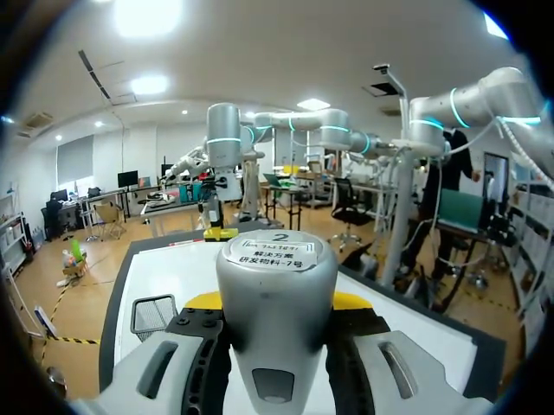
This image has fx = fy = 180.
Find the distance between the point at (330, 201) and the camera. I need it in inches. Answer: 188.8 inches
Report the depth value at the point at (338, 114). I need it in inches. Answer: 25.7 inches
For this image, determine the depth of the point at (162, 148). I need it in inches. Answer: 154.5 inches
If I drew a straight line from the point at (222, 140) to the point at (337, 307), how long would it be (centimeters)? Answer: 47.9 centimeters
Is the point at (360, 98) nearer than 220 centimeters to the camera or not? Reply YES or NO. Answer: NO
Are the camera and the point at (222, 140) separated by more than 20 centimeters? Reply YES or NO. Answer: YES
